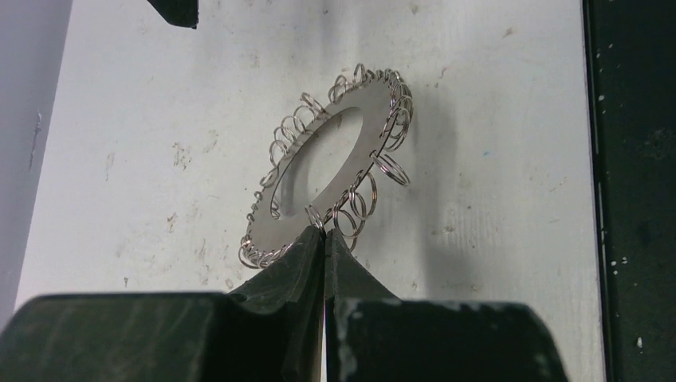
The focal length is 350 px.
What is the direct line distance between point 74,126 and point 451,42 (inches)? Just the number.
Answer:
21.0
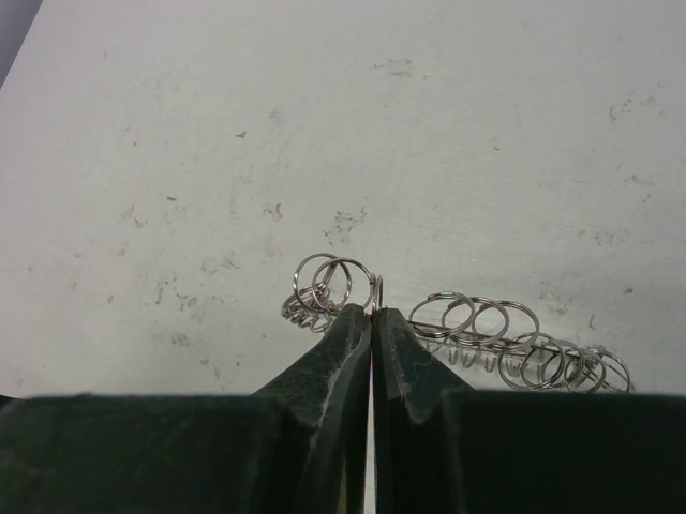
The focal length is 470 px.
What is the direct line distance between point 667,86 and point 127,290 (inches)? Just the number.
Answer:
18.4
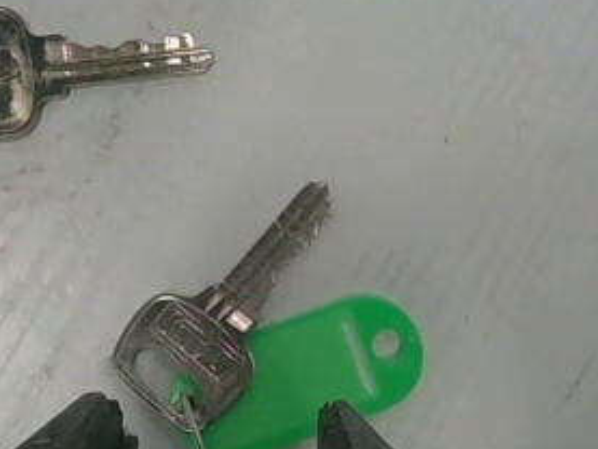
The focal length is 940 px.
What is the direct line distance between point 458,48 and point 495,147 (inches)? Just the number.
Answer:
0.8
